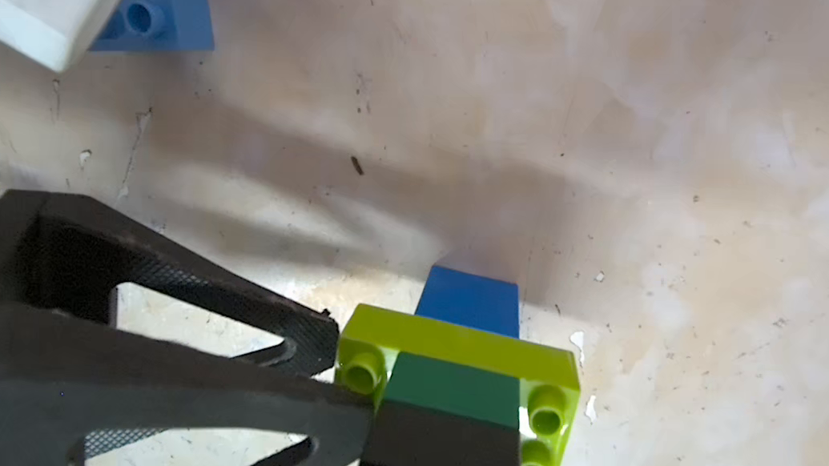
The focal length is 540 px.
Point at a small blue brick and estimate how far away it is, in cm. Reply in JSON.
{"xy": [465, 300], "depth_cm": 17.7}
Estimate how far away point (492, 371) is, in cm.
13.8
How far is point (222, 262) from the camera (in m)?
0.197
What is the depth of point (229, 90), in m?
0.180
